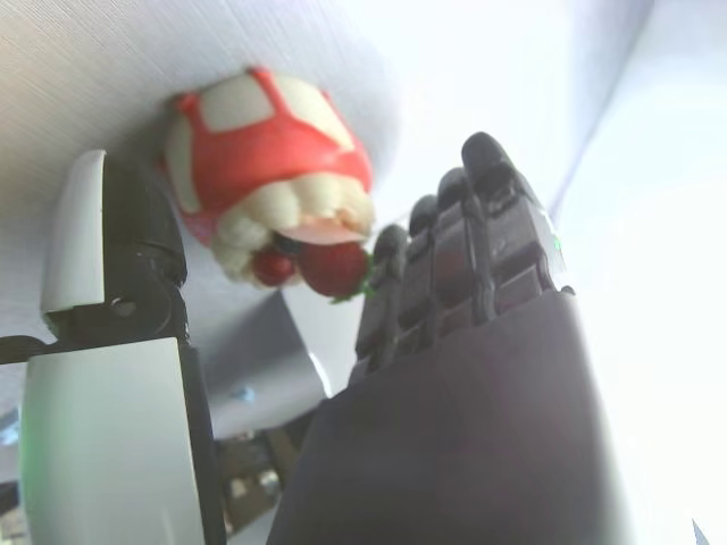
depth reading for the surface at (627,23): 18.7cm.
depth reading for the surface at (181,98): 11.5cm.
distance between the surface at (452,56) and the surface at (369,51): 4.0cm.
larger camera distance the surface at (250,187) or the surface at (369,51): The surface at (369,51).
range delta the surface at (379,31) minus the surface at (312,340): -11.2cm.
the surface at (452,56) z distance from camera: 15.4cm.
